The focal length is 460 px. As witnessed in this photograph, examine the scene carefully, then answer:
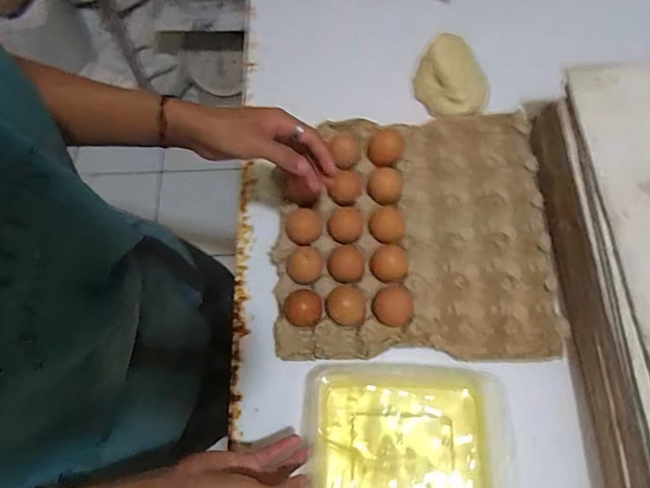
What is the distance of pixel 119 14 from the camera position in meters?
1.301

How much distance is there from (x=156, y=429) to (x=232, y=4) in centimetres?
116.1

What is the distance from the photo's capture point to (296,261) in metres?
0.536

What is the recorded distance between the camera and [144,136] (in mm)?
440

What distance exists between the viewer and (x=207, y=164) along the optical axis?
4.939 feet

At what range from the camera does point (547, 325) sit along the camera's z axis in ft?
1.712

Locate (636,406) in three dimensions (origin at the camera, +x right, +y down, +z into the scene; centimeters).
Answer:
(29.5, 15.4, 43.7)

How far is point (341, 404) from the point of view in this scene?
1.727ft

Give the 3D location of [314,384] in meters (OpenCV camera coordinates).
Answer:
(-0.011, 0.155, 0.510)

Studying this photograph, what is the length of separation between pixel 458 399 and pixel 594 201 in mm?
264

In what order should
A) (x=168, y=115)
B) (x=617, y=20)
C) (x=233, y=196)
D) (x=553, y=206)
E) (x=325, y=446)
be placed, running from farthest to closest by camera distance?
(x=233, y=196) → (x=617, y=20) → (x=553, y=206) → (x=325, y=446) → (x=168, y=115)

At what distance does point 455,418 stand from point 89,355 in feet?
1.259

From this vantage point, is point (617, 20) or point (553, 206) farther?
point (617, 20)

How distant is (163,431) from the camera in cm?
54.2

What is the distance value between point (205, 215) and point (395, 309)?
1129 millimetres

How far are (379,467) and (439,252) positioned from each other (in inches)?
10.07

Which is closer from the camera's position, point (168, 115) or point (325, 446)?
point (168, 115)

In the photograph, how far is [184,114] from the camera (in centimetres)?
41.2

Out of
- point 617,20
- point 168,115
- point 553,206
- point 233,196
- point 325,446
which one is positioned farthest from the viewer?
point 233,196

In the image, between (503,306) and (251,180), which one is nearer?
(503,306)

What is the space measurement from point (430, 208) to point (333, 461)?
0.320 meters

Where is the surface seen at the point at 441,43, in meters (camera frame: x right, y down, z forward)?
(0.158, -0.272, 0.628)

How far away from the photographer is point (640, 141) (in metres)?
0.508
